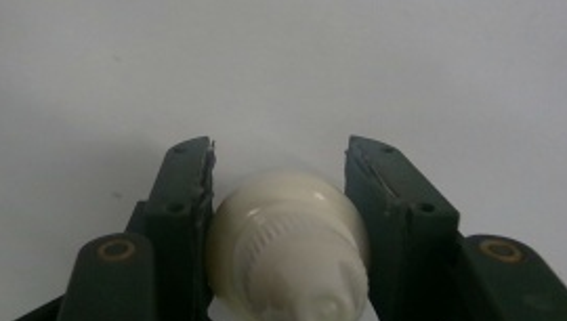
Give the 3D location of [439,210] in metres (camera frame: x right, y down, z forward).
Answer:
(0.024, 0.008, 0.074)

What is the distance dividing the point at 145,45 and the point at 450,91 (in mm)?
95

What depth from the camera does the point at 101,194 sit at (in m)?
0.132

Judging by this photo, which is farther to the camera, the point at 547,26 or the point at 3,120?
the point at 547,26

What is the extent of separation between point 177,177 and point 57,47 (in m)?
0.076

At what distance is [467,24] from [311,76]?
5.2 centimetres

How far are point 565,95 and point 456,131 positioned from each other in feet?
0.124

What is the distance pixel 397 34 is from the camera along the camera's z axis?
0.473 feet

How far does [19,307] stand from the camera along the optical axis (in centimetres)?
12.8

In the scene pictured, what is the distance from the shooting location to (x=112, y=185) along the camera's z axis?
132mm

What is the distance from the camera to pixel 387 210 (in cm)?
8.0

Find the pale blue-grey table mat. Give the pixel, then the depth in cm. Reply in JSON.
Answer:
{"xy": [446, 13], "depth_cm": 14.6}

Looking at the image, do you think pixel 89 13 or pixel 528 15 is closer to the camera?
pixel 89 13

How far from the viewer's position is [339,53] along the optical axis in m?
0.141

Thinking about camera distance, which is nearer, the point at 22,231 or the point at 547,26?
the point at 22,231

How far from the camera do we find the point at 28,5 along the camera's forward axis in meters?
0.127

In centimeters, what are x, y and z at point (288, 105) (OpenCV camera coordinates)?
(0.1, -1.7, 13.9)

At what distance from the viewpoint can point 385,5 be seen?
14.3 centimetres

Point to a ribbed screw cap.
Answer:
(286, 261)
